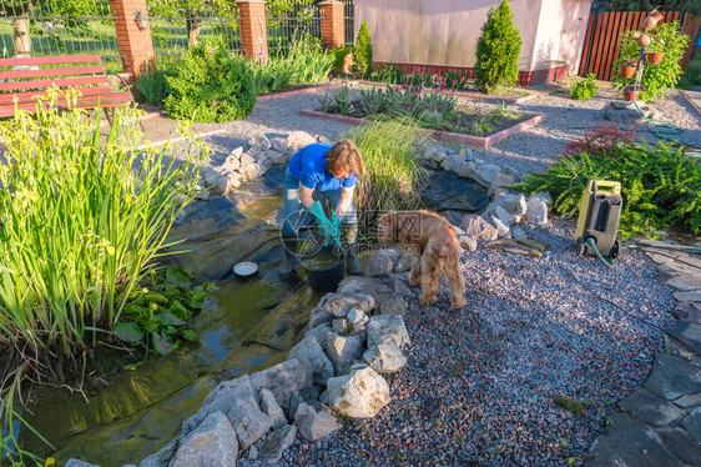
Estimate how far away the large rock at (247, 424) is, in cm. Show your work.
Endpoints: (233, 402), (261, 437)
Physical span: about 19.7 cm
Span in pixels = sqrt((261 - 233)^2 + (437 - 402)^2) = 45 px
Focal length: about 460 px
Distance from the camera = focal length * physical span / span in pixels = 460 * 19.7 / 45 = 201.4 cm
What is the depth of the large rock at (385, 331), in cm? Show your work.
Endpoints: (365, 331), (407, 331)
Physical span: about 23.4 cm
Span in pixels = 407 - 365 = 42 px
Distance from the camera = focal length * physical span / span in pixels = 460 * 23.4 / 42 = 256.3 cm
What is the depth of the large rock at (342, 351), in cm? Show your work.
Endpoints: (336, 333), (336, 375)
Physical span: about 22.8 cm
Span in pixels = 375 - 333 = 42 px
Distance from the camera = focal length * physical span / span in pixels = 460 * 22.8 / 42 = 249.7 cm
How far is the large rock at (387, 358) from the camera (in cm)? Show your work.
Endpoints: (362, 358), (406, 358)
Physical span: about 22.7 cm
Span in pixels = 406 - 362 = 44 px
Distance from the camera = focal length * physical span / span in pixels = 460 * 22.7 / 44 = 237.3 cm
